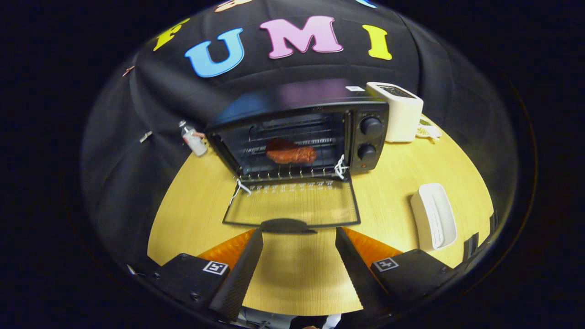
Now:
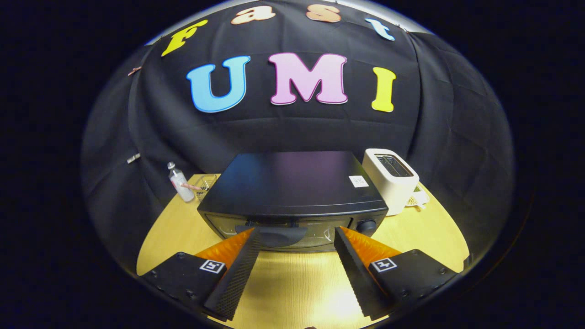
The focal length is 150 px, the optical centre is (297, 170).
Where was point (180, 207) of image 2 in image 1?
[193, 164]
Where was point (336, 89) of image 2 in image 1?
[329, 41]
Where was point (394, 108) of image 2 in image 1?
[392, 56]
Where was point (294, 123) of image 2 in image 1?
[295, 72]
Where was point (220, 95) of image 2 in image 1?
[220, 60]
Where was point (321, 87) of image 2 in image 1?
[314, 40]
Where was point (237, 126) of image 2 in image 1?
[241, 83]
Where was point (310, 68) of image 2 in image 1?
[300, 28]
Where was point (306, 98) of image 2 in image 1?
[302, 50]
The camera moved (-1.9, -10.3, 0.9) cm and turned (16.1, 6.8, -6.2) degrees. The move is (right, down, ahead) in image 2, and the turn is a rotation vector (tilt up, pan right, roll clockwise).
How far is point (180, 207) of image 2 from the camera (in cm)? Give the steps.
Match in image 1: (193, 164)
Lens distortion: too large to triangulate
Estimated depth ≈ 42.8 cm
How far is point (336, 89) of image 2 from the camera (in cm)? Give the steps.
Match in image 1: (329, 41)
Lens distortion: too large to triangulate
Estimated depth ≈ 61.3 cm
